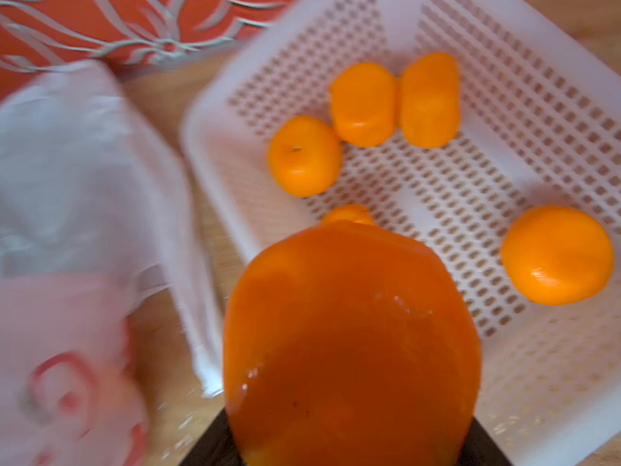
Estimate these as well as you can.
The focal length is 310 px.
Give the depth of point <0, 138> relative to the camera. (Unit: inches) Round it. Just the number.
18

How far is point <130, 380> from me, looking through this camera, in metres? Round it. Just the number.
0.37

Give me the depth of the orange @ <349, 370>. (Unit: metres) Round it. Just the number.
0.07

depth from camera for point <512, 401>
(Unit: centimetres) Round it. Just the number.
20

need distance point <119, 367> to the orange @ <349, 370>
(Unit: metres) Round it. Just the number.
0.37

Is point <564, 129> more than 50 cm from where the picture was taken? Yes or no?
no

